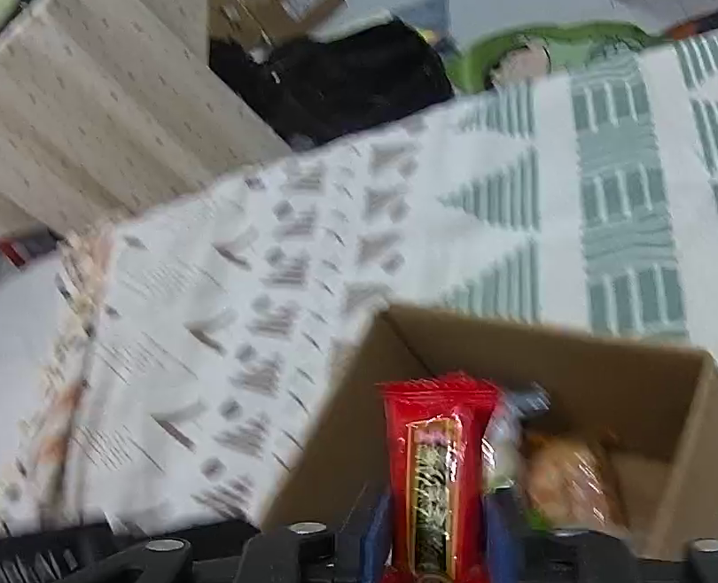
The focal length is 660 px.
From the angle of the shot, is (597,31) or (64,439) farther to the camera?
(597,31)

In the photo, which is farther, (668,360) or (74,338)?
(74,338)

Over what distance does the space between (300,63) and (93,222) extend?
1.833ft

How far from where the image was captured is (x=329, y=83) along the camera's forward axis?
44.29 inches

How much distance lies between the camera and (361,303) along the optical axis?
454 millimetres

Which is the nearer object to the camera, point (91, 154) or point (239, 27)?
point (91, 154)

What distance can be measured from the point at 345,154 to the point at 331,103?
0.573 m

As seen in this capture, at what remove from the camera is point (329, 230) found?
0.527m

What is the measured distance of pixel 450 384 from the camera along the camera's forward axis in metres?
0.152

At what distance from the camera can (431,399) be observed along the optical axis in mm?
150

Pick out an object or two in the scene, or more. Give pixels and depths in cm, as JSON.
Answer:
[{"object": "red snack packet", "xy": [437, 502], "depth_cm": 13.5}, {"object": "black bag", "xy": [348, 75], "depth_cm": 109.9}]

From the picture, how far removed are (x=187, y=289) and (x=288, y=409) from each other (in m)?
0.197

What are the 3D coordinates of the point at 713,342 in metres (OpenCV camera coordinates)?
(0.175, 0.023, 0.293)

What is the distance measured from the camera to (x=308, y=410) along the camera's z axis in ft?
1.397

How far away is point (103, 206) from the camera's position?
34.29 inches

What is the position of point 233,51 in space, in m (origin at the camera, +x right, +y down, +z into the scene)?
(-0.302, -0.562, 1.464)

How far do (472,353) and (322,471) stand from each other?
0.276 ft

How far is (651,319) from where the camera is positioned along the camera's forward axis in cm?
32.4
